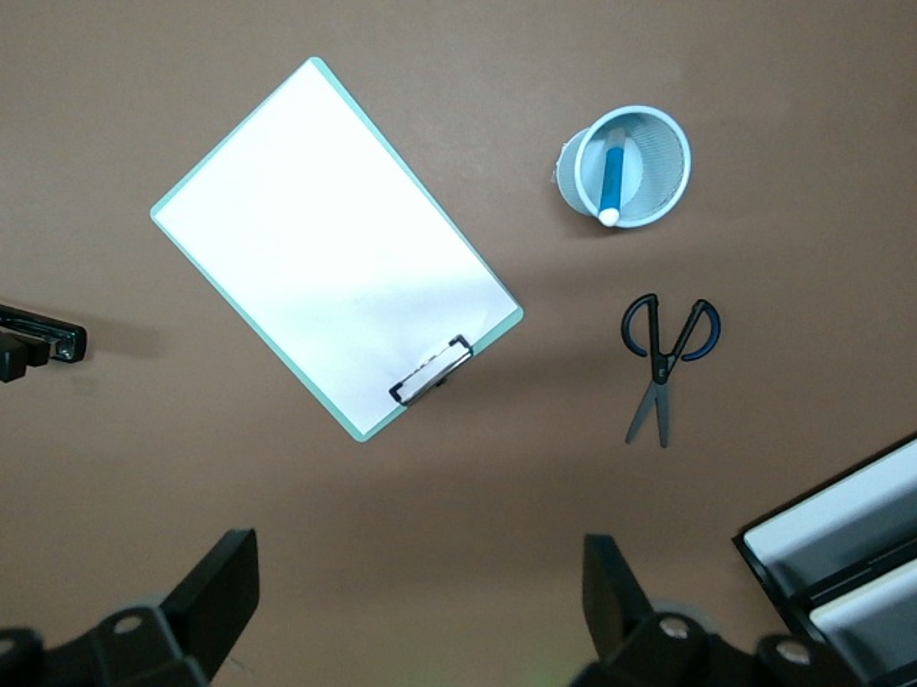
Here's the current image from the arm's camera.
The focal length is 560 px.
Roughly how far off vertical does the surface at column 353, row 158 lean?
~90 degrees
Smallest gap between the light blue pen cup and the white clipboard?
~9.3cm
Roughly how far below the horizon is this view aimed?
~76 degrees
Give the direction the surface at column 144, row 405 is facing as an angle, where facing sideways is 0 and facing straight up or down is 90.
~90 degrees
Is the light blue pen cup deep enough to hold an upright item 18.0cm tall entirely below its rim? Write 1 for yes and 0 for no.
0
